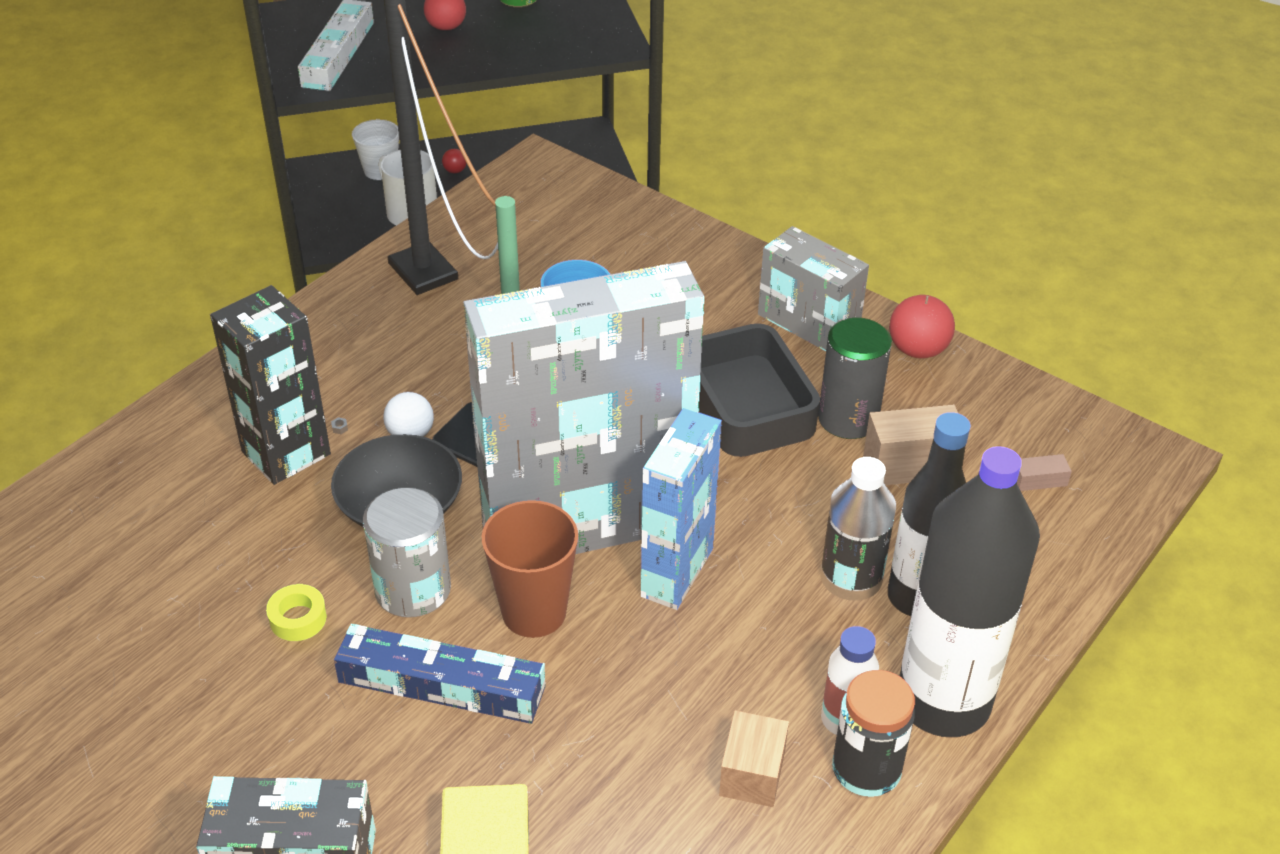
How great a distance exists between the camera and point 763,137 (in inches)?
136.22

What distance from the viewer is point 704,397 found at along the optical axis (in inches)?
66.95

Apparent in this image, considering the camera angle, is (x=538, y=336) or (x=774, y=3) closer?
(x=538, y=336)

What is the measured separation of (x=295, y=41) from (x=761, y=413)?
120.9 centimetres

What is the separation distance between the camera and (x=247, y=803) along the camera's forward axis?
4.207 feet

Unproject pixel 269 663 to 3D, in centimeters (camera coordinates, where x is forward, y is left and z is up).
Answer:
(148.0, 34.6, -22.1)

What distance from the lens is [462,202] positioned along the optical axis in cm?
200.2

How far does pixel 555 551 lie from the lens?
1.507 m

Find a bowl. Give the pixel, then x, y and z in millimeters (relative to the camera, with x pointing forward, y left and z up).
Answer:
(394, 470), at (1649, 256, -45)

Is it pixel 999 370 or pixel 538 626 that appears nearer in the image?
pixel 538 626

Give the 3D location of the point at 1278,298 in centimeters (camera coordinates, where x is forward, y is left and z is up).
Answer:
(308.1, -124.2, 25.0)

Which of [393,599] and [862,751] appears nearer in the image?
[862,751]

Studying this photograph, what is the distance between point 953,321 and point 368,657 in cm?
75.7

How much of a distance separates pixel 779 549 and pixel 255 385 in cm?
54.3

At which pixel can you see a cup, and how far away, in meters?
(531, 548), 1.514 meters

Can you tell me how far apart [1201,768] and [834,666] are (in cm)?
116.4

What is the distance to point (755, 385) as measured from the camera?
175.9 centimetres

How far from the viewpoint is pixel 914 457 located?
1.631 metres

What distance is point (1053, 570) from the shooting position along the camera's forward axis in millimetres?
1573
